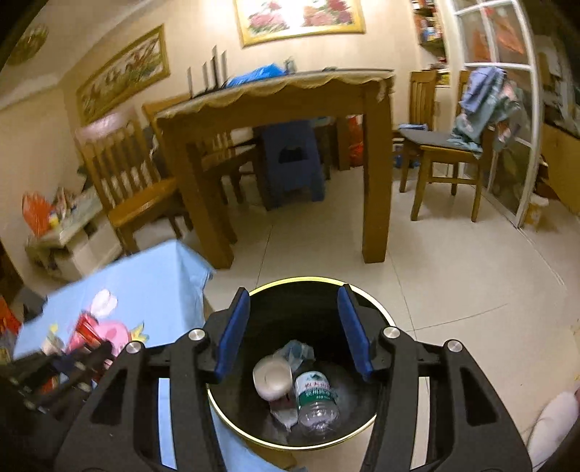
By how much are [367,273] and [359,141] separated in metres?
1.512

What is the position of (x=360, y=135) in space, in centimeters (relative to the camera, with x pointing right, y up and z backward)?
(64.3, 93.7, -193.2)

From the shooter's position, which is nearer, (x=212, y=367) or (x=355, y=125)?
(x=212, y=367)

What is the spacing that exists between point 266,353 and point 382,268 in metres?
0.698

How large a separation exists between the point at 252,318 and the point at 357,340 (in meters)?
0.284

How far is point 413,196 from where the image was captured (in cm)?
140.6

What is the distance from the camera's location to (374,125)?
62.5 centimetres

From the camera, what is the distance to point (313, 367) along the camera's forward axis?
40.3 centimetres

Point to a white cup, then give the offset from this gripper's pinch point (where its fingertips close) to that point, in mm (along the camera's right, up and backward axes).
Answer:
[272, 378], offset (-36, -209, -191)

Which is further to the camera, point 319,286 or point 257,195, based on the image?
point 257,195

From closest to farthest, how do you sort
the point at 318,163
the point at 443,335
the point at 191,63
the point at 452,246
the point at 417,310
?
the point at 443,335 < the point at 417,310 < the point at 452,246 < the point at 318,163 < the point at 191,63

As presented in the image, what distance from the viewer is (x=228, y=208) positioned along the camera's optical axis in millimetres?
1662

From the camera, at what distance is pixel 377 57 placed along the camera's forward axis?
1.585 meters

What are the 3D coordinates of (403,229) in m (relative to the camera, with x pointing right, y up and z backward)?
(0.608, 0.024, -1.123)

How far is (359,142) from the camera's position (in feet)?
6.421

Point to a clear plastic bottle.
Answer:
(317, 403)

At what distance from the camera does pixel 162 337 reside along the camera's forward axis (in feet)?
0.771

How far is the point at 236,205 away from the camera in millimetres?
1683

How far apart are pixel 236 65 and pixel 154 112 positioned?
120.6 cm
